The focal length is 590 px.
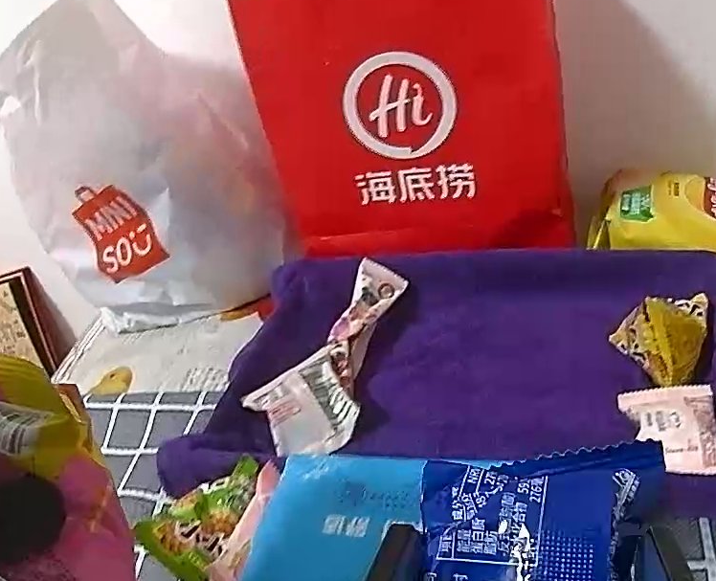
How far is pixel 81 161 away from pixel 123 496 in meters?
0.268

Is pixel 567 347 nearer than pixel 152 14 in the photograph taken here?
Yes

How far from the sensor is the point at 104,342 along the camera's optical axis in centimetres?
58.9

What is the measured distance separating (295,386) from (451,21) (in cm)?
25.9

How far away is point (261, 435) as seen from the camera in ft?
1.228

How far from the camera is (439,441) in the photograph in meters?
0.341

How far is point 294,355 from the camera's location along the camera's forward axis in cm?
43.0

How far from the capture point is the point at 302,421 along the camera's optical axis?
0.363 meters

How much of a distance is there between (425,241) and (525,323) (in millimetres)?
111

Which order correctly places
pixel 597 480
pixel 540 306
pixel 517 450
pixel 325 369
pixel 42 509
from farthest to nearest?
pixel 540 306 > pixel 325 369 > pixel 517 450 > pixel 42 509 > pixel 597 480

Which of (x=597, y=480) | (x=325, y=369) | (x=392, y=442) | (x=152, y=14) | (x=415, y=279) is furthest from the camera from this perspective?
(x=152, y=14)

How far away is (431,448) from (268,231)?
0.895 feet

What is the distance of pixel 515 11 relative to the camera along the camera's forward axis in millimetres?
347

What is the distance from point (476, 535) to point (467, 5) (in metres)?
0.350

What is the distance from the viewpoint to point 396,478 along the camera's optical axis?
259 millimetres

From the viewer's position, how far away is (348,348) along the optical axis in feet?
1.329

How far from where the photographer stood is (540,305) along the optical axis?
1.380 feet

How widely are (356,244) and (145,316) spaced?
0.235 meters

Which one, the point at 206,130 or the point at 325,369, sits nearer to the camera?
the point at 325,369

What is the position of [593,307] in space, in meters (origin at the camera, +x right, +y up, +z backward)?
(0.169, -0.010, -0.401)

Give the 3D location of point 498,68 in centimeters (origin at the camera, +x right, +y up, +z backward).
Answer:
(8.6, 15.4, -37.6)

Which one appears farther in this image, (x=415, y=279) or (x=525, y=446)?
(x=415, y=279)

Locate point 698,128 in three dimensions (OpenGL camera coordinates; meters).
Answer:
(0.294, 0.160, -0.458)
